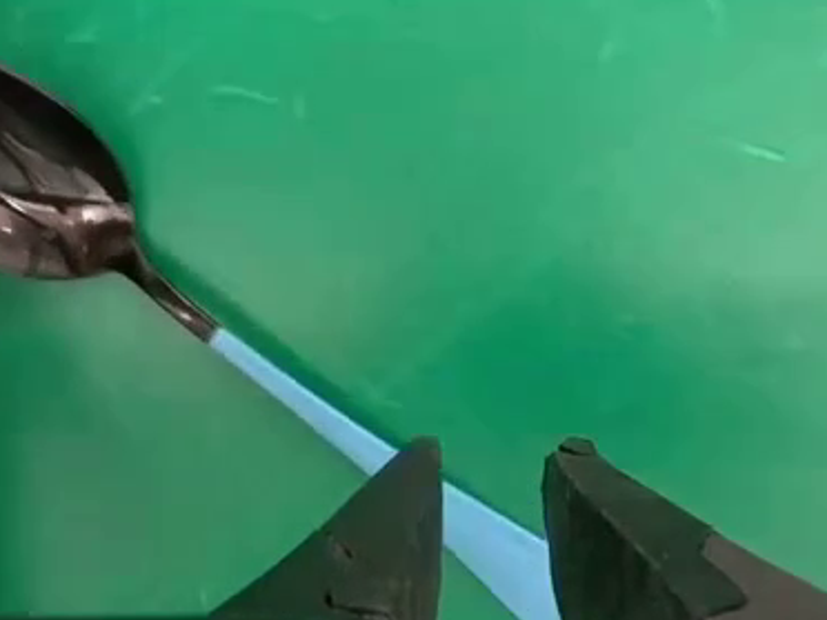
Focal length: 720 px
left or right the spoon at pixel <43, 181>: Left
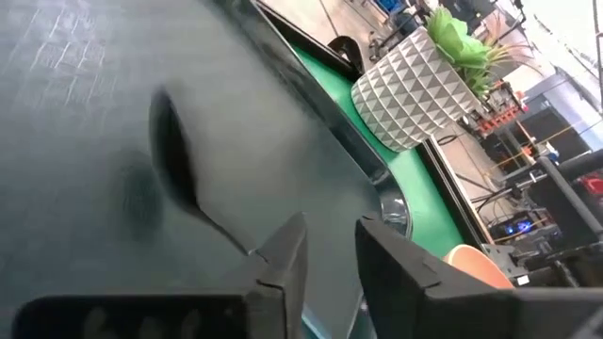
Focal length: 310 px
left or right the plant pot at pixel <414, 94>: Right
